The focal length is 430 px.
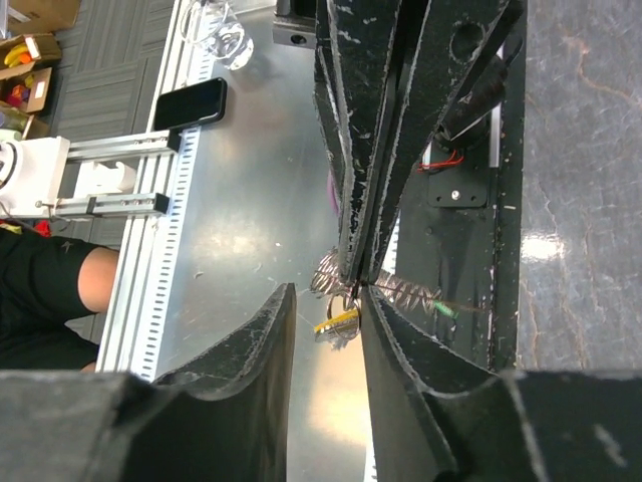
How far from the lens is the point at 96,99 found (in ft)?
7.248

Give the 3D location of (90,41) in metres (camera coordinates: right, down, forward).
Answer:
(-1.246, -1.078, 2.359)

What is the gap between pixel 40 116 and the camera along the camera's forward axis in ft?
7.769

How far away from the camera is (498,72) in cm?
40.1

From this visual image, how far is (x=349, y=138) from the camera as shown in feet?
0.393

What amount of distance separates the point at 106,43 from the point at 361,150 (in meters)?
2.649

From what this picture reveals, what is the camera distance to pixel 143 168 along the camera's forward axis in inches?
29.87

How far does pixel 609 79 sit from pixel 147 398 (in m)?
0.590

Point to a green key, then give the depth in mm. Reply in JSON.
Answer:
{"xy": [445, 310], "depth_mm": 496}

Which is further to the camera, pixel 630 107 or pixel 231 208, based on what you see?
pixel 231 208

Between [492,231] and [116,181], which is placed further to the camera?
[116,181]

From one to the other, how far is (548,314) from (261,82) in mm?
529

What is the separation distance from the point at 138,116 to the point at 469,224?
6.311 ft

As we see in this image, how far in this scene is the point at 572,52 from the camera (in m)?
0.501

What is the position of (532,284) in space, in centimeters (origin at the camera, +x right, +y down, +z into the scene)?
(23.0, 4.8, 46.4)

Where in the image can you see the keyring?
[389, 289]

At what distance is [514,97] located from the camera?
521 millimetres

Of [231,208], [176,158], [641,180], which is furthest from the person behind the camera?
[176,158]

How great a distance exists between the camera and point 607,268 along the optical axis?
1.432ft

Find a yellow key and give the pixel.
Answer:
(337, 320)
